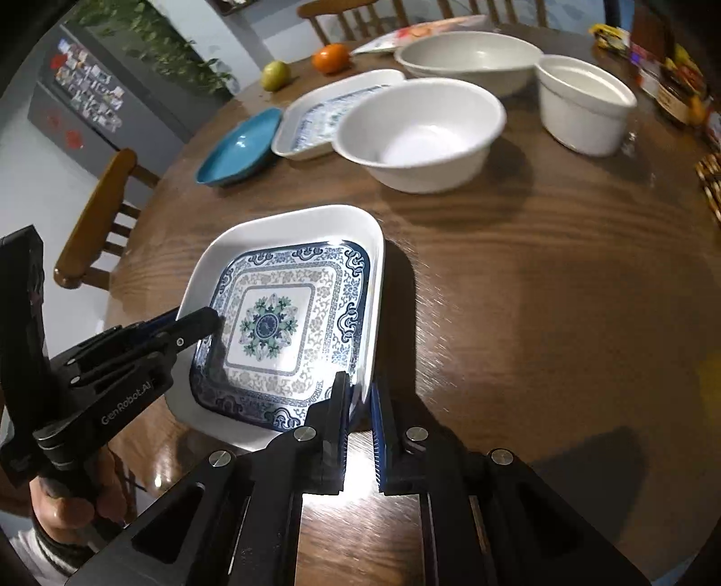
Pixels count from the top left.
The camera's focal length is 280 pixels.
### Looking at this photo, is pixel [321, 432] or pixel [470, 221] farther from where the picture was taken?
pixel [470, 221]

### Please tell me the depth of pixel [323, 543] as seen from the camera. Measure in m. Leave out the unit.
0.118

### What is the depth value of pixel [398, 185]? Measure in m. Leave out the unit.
0.160

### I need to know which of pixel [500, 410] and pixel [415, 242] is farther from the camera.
pixel [415, 242]

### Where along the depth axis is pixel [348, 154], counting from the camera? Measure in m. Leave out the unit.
0.149

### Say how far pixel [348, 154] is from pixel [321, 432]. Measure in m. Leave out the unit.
0.148

